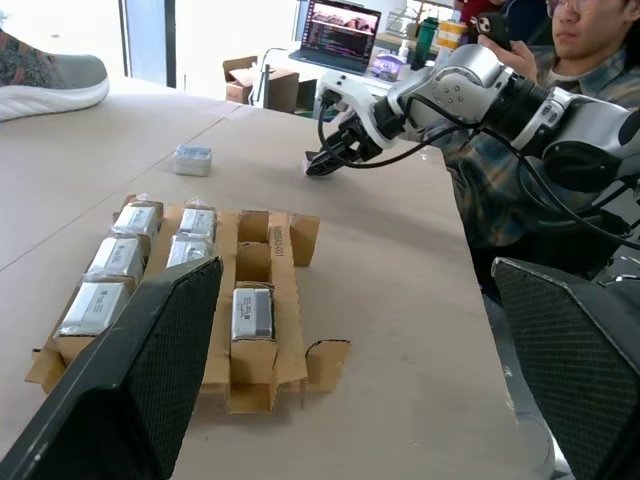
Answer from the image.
- If you measured from the camera, would the spot at pixel column 617, row 453 or the person at column 560, row 60 be closer?
- The spot at pixel column 617, row 453, it seems.
- If you measured from the camera, would the spot at pixel column 217, row 276 or the spot at pixel column 139, row 341 be closer?
- The spot at pixel column 139, row 341, it seems.
- If you measured from the camera, would the spot at pixel column 410, row 373 or the spot at pixel column 273, row 324 be closer?
- The spot at pixel column 273, row 324, it seems.
- If you measured straight from the person at column 560, row 60 to the spot at pixel column 217, row 276 with a ruler, what would you get?
- 1.04 m
- From this vantage point, how far off is the spot at pixel column 567, row 358?
- Its depth is about 0.07 m.
- From this vantage point, how far off is the spot at pixel column 176, row 448?
- Roughly 0.07 m from the viewpoint.
